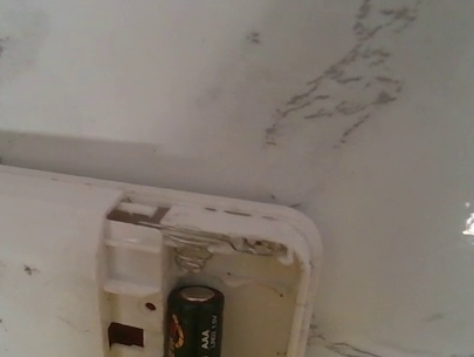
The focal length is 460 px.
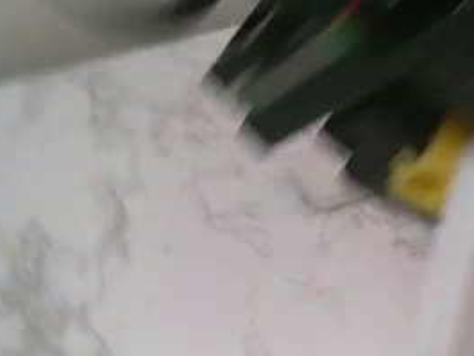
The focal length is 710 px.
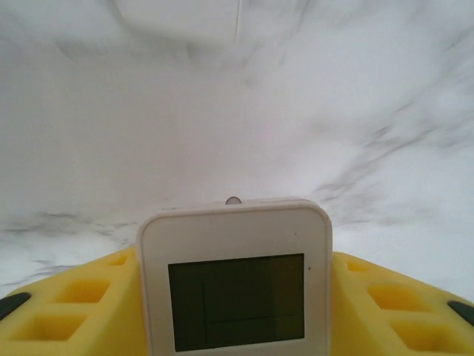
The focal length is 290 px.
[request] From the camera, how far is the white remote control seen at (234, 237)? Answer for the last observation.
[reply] 7.7cm
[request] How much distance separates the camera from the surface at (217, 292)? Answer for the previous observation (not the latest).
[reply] 42.3cm
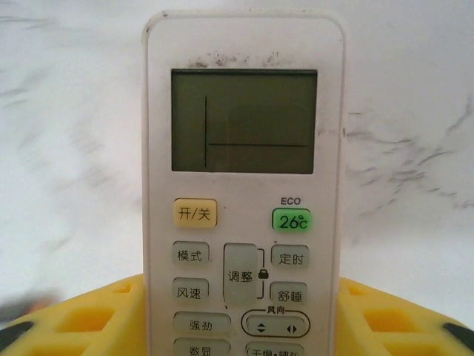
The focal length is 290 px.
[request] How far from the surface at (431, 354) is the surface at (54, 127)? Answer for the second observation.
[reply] 50.4cm
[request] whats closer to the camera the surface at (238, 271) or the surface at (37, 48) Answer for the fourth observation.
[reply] the surface at (238, 271)
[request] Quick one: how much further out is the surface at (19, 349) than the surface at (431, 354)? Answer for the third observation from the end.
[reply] 28.4cm
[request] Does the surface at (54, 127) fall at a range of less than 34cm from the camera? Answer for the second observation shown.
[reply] no
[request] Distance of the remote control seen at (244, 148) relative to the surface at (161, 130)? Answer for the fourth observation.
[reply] 2.3cm
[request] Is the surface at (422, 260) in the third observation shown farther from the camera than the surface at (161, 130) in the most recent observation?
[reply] yes
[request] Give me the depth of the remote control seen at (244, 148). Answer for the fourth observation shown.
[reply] 7.7cm
